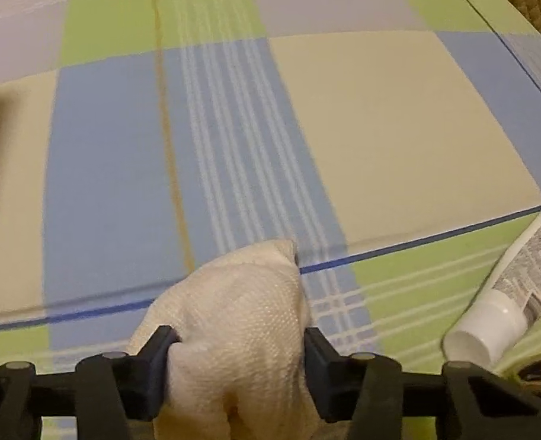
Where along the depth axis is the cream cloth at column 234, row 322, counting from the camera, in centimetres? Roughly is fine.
12 cm

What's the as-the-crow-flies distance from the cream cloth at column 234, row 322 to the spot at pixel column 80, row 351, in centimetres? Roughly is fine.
9 cm

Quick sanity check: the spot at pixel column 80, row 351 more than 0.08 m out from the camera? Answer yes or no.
yes

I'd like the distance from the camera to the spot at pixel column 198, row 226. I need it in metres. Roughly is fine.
0.21 m

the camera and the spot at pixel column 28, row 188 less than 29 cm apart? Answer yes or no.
yes

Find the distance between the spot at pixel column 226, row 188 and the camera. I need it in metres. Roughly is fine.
0.22 m

